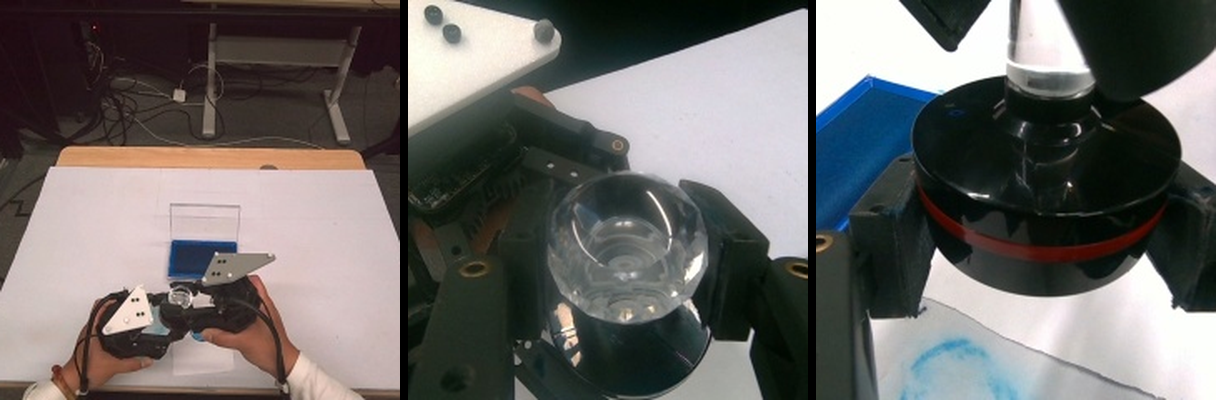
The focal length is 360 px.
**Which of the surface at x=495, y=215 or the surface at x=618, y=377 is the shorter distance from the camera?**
surface at x=618, y=377

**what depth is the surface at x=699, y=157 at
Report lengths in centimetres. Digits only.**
32.1

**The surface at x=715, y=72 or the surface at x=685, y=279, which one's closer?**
surface at x=685, y=279

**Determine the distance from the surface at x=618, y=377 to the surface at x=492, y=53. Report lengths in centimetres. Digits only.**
8.5

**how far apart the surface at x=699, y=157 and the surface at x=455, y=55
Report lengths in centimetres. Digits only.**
26.0

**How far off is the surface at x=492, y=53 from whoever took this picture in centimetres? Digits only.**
9.1

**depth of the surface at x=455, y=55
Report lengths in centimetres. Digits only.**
8.8

